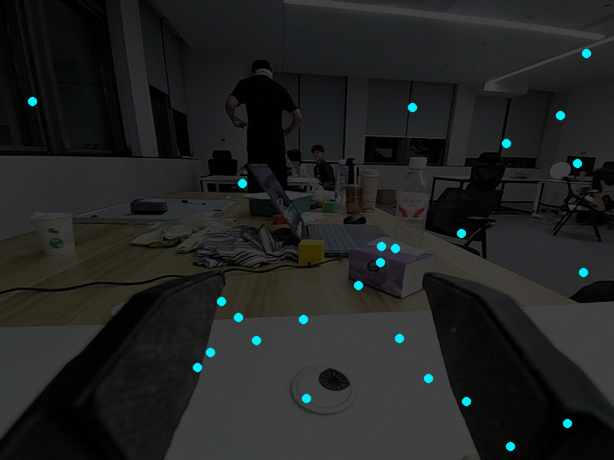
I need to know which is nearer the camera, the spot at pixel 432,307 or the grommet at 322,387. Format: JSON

{"estimate": "spot at pixel 432,307"}

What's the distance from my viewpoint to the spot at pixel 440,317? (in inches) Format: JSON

{"estimate_in": 3.3}

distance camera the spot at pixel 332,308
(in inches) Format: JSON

{"estimate_in": 16.4}

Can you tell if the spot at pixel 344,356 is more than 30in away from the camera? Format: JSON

{"estimate": false}

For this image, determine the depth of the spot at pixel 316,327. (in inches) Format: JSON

{"estimate_in": 13.4}

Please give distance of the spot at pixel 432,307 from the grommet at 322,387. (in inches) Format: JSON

{"estimate_in": 7.8}

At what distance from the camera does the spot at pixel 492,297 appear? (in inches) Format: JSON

{"estimate_in": 2.7}

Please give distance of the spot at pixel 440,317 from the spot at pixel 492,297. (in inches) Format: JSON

{"estimate_in": 0.8}

